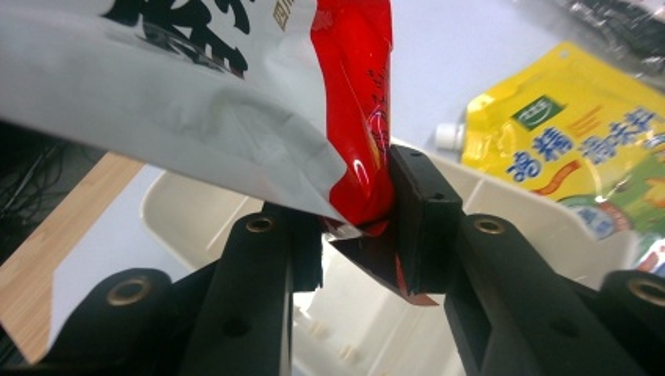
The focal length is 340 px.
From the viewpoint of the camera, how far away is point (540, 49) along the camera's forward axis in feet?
0.998

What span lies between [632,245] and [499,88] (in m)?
0.146

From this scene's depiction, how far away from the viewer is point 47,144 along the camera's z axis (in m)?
1.504

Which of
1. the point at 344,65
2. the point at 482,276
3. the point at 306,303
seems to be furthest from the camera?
the point at 306,303

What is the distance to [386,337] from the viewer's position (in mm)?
220

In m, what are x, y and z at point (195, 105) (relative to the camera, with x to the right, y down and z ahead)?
(-0.023, -0.014, 0.058)

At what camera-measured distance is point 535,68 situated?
0.282m

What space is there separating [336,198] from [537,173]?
20.8cm

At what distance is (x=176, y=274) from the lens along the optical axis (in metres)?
0.288

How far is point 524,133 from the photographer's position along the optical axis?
249mm

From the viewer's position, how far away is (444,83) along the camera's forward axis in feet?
1.024

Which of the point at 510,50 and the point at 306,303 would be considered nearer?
the point at 306,303

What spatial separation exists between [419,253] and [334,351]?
0.167 m

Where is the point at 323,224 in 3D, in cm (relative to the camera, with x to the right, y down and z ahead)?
(-0.2, 1.0, 9.2)

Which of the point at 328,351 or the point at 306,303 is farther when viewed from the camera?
the point at 306,303

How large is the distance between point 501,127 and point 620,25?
0.429ft

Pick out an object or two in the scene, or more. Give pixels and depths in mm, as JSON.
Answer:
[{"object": "box", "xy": [195, 212], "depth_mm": 232}, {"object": "red bag", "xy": [356, 101], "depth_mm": 91}]

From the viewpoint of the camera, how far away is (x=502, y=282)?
0.198 ft
